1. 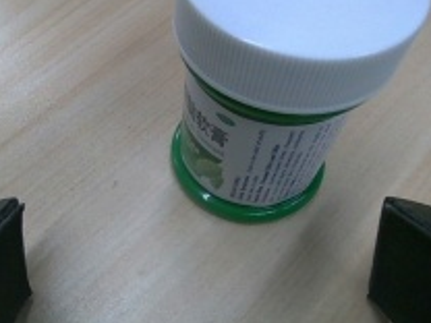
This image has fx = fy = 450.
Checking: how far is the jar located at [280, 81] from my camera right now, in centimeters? 7.0 centimetres
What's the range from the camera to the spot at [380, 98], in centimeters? 14.0 centimetres
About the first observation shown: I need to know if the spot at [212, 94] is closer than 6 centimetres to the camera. nope
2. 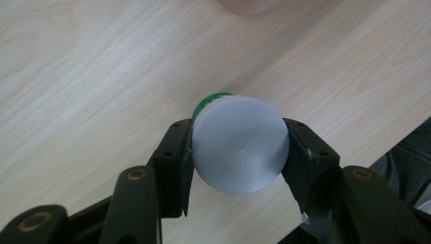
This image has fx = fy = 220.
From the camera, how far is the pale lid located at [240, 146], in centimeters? 8.7 centimetres
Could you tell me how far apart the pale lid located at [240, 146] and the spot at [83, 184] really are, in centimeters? 14.1 centimetres
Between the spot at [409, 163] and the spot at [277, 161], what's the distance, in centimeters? 35.5 centimetres
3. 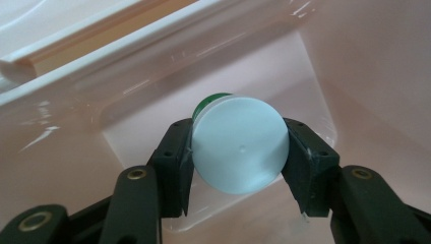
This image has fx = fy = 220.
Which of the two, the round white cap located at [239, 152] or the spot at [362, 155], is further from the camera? the spot at [362, 155]
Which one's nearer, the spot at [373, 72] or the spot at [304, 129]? the spot at [304, 129]
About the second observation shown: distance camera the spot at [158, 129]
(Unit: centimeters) 16.9 centimetres
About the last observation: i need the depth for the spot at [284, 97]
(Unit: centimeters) 21.6 centimetres
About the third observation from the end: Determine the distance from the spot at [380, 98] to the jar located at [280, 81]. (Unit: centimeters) 8.0 centimetres
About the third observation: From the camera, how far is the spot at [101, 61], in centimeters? 7.7 centimetres
